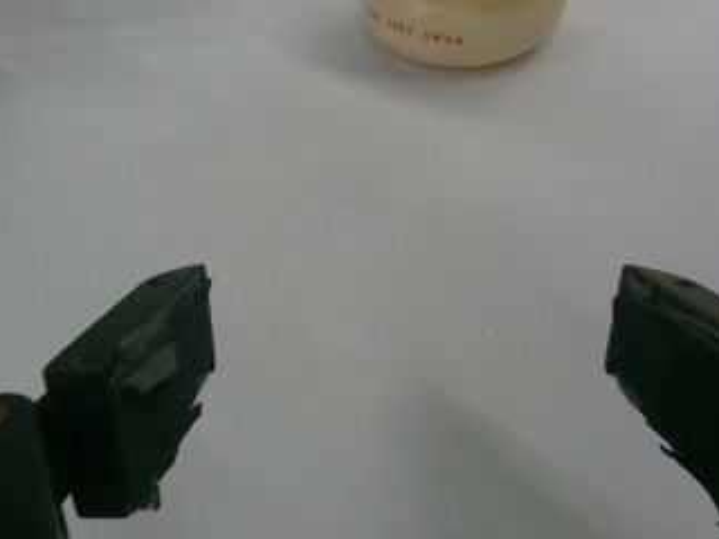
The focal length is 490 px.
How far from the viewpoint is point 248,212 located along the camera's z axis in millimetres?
195

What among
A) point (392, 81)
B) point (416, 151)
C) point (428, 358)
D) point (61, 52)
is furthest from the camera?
point (61, 52)

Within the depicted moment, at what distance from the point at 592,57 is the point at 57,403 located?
0.260 m

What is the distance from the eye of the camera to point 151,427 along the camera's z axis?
7.2 cm

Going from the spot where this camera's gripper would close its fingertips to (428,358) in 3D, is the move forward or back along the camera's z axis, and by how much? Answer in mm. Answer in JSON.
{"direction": "forward", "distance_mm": 43}

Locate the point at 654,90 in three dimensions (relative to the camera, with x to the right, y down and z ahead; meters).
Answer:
(0.134, -0.081, 0.219)

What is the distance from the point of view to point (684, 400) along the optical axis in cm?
7.5

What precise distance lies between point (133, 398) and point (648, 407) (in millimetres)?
83

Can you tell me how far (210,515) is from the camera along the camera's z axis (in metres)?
0.134

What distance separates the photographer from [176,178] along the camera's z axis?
0.209 m

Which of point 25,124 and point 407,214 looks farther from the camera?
point 25,124

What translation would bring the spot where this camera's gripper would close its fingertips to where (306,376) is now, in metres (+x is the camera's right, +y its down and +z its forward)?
(-0.026, 0.027, 0.042)

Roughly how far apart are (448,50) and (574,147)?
0.071m

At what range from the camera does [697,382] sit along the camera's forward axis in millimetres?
72

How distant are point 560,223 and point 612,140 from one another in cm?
5.3

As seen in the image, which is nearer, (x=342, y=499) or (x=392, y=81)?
(x=342, y=499)

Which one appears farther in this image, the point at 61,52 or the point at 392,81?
the point at 61,52

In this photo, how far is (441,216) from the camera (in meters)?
0.186

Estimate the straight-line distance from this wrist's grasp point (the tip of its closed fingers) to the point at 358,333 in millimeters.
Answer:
53

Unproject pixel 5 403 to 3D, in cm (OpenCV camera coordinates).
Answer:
(-4.7, 1.8, 6.4)

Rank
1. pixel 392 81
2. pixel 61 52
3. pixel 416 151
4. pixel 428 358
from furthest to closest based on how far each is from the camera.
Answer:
pixel 61 52 → pixel 392 81 → pixel 416 151 → pixel 428 358

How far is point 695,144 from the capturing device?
198 millimetres

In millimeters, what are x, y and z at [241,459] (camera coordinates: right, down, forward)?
(-34, 55, 142)

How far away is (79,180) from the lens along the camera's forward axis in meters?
0.212

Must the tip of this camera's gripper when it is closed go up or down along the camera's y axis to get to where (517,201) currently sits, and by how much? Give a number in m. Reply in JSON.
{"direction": "up", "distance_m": 0.033}

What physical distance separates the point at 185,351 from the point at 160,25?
0.267 m

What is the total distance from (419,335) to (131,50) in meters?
0.232
